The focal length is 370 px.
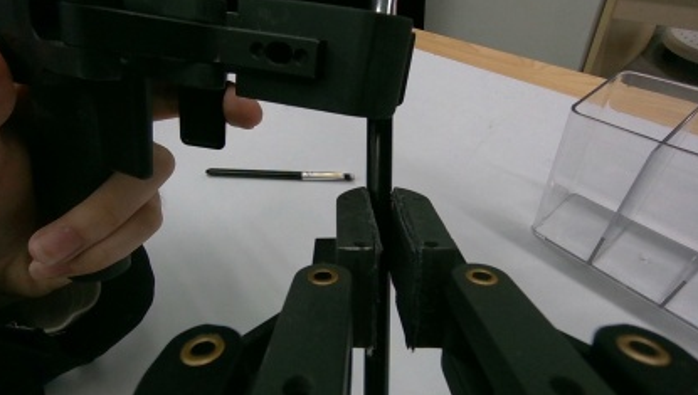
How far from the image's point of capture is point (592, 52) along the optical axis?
4.162 feet

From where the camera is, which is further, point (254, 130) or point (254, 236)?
point (254, 130)

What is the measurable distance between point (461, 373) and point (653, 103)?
0.749 ft

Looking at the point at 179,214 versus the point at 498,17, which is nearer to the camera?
the point at 179,214

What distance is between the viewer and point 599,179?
201 mm

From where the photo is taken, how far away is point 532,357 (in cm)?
4.9

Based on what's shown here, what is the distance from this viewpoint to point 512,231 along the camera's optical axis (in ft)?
0.874

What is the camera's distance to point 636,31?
141.3 cm

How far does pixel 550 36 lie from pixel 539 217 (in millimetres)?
1382

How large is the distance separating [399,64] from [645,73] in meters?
1.932

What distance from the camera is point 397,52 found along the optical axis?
72mm

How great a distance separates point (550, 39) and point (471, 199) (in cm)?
136.2

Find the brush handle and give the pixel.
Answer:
(379, 163)

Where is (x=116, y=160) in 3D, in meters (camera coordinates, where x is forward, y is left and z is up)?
(0.123, 0.079, 0.013)

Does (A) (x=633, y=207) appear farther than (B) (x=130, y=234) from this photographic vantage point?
Yes

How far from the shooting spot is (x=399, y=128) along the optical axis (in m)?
0.378

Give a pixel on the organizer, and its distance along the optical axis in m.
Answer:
(631, 204), 0.194 m

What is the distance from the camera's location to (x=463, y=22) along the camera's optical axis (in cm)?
156.5

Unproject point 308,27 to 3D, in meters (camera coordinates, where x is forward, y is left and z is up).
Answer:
(0.082, 0.009, 0.038)
